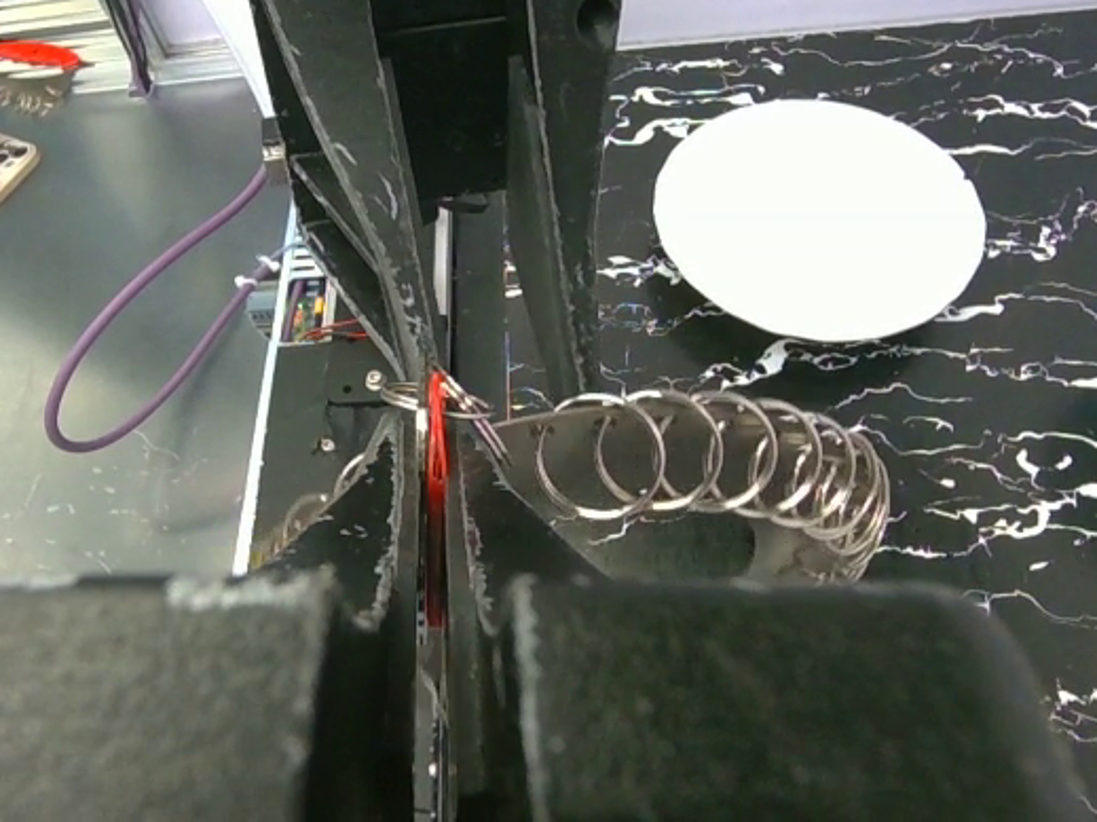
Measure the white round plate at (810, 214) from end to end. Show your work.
Physical span ≈ 20.5 cm
Opposite edges: (656, 221), (983, 221)
Span in the image = 983 - 656 = 327 px
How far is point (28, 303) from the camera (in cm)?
65.2
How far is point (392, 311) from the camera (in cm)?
16.5
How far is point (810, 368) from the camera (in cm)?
53.2
